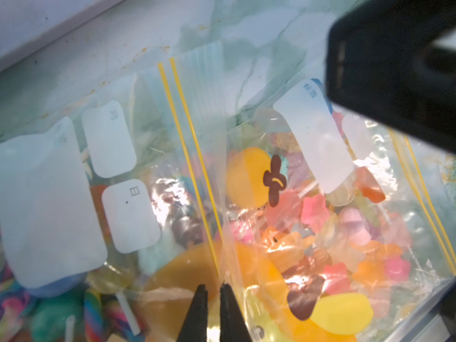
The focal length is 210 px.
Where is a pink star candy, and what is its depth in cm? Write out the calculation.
Pixel: (315, 212)
Edges: (309, 197), (319, 231)
Size in pixels = √((319 − 309)² + (231 − 197)²) = 35 px
Real size ≈ 2.1 cm
Distance = focal length × real size ÷ size in pixels = 210 × 2.1 ÷ 35 = 12.6 cm
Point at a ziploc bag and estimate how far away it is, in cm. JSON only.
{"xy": [60, 236], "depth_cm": 8.1}
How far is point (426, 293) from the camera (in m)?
0.156
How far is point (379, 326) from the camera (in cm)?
14.9
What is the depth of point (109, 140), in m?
0.085
